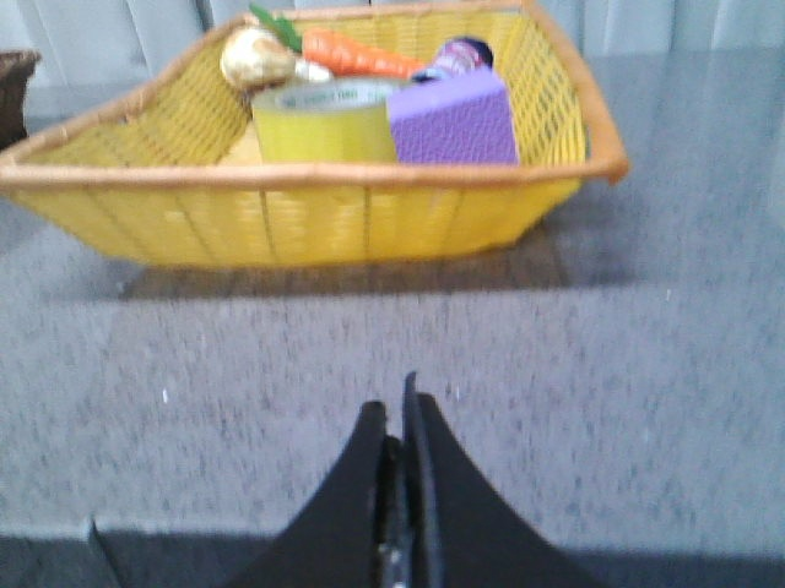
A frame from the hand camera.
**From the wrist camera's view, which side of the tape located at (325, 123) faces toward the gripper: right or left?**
right

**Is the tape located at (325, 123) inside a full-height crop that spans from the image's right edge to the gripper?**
no

